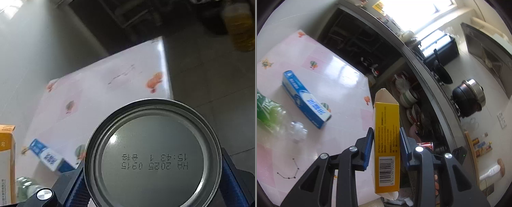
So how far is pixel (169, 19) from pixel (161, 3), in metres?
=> 0.154
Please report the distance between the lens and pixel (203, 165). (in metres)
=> 0.085
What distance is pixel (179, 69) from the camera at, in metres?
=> 1.189
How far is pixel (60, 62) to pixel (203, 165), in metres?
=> 1.055
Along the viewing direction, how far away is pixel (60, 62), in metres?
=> 1.040
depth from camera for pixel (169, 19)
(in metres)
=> 1.481
